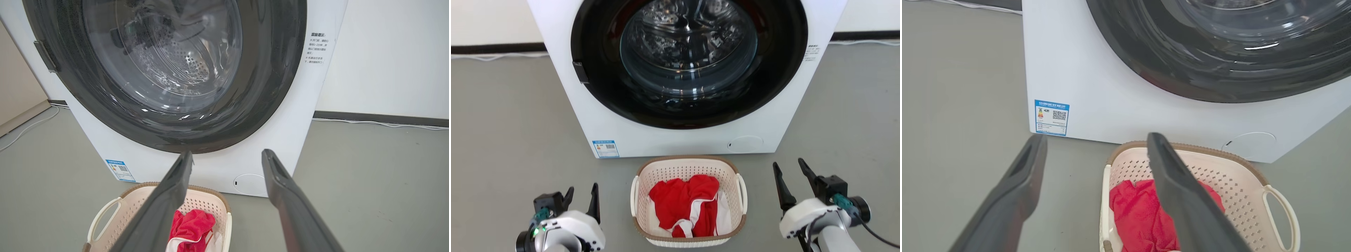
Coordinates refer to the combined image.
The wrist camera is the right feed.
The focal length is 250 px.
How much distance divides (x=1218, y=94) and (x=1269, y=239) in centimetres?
27.8

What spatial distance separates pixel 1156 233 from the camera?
487 mm

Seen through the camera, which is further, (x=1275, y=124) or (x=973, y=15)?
(x=973, y=15)

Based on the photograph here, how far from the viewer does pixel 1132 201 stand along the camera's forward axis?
52.5 cm

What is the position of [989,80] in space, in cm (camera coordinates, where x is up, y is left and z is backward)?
(12.2, 36.6, -63.9)

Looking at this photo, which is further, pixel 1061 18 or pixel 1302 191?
pixel 1302 191

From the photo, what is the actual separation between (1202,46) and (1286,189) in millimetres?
524

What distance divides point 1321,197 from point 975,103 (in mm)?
947

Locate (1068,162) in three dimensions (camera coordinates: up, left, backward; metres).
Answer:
(-0.082, 0.133, -0.567)

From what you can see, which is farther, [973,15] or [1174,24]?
[973,15]

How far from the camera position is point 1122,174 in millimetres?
521

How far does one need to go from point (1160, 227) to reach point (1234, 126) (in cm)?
26.3

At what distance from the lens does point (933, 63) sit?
616 millimetres

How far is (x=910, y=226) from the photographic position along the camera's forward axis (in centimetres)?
39.6

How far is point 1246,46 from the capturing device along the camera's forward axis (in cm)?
42.0

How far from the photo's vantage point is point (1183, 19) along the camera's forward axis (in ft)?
1.231

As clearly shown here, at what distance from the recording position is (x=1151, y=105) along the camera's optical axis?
0.523m
